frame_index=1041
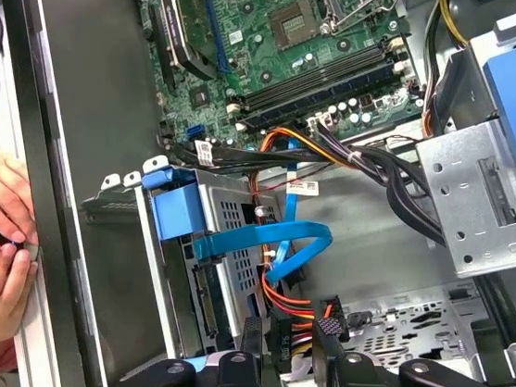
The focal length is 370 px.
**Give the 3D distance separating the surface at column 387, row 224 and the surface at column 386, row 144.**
About 2.7 inches, straight-line.

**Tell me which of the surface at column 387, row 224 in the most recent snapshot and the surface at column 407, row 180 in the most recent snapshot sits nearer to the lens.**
I'd say the surface at column 407, row 180 in the most recent snapshot.

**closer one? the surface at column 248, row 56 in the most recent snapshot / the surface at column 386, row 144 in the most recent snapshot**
Going with the surface at column 386, row 144 in the most recent snapshot.

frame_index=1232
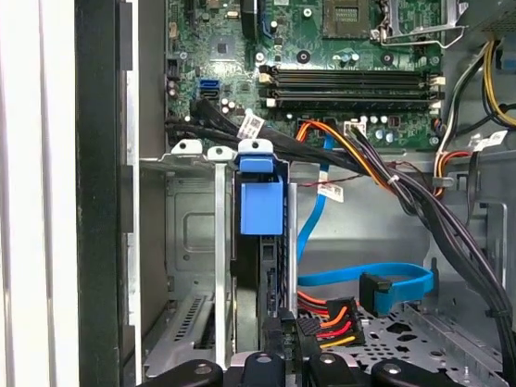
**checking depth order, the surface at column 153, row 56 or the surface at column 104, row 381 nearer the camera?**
the surface at column 104, row 381

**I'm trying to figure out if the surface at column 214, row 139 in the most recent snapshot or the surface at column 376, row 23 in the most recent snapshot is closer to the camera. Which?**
Looks like the surface at column 214, row 139 in the most recent snapshot.

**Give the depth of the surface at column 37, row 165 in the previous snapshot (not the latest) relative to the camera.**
Its depth is about 9.0 inches.

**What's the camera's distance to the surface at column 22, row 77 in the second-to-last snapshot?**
I'd say 9.4 inches.

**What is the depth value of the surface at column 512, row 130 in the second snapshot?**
I'd estimate 12.7 inches.

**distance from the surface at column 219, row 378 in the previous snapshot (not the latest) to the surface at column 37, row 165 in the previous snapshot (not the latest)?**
I get 7.6 inches.

